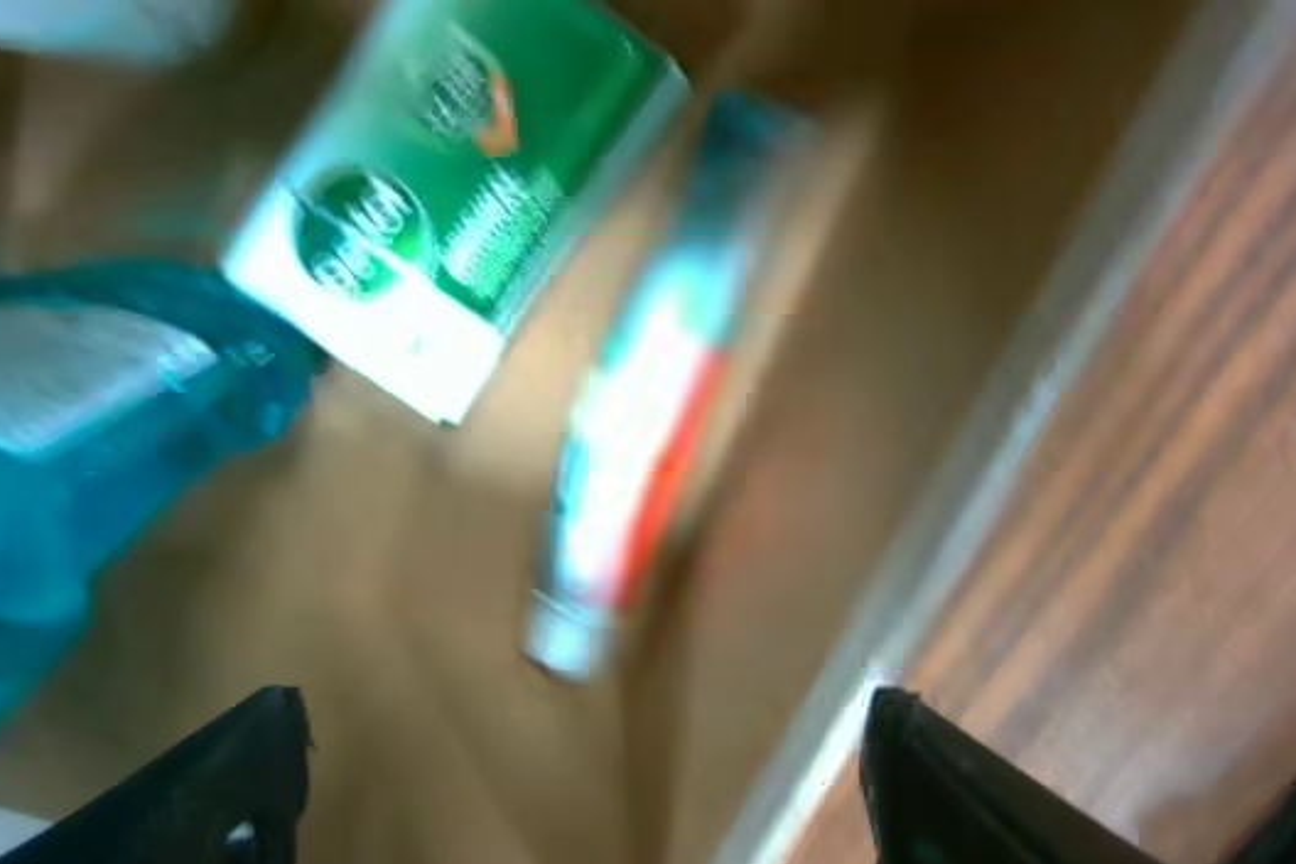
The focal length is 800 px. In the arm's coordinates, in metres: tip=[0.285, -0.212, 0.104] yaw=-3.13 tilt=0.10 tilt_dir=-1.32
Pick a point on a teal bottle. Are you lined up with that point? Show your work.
Teal bottle: pixel (3, 467)
Going straight down, the gripper lands at: (597, 422)
Gap right in the picture ≈ -0.071 m
Gap up in the picture ≈ 0.028 m (as if seen from straight overhead; perspective puts the point's pixel below the landing spot)
Picture right, in the arm's axes = (cos(yaw), sin(yaw)) = (cos(-3.13), sin(-3.13)) = (-1.000, -0.012)
Picture up, in the arm's axes = (-sin(yaw), cos(yaw)) = (0.012, -1.000)
Move = gap right * picture right + gap up * picture up = -0.071 * (-1.000, -0.012) + 0.028 * (0.012, -1.000) = (0.071, -0.027) m
Target = tip + move = (0.285, -0.212) + (0.071, -0.027) = (0.356, -0.239) m
Length of the move = sqrt(0.071^2 + (-0.027)^2) = 0.076 m
Lined up (within 0.02 m)? 0.076 >= 0.02, so no
